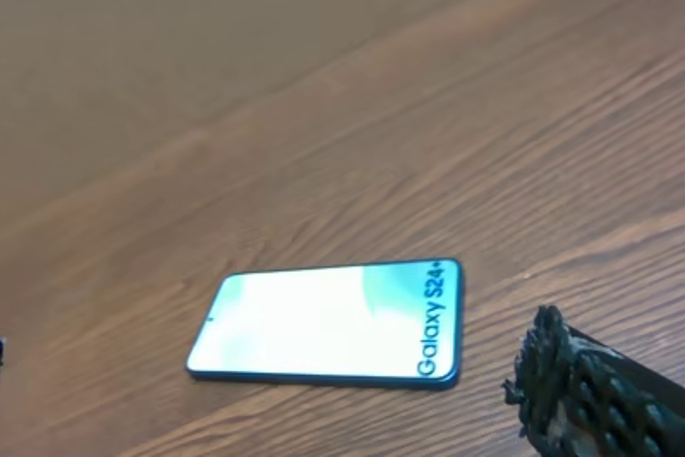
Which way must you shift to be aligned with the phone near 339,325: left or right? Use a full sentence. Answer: In the photo, the phone near 339,325 is found to the right of the gripper.
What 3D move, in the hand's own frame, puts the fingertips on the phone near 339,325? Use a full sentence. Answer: The gripper should go 4.0 cm to the right, 14.8 cm down and 16.0 cm forward.
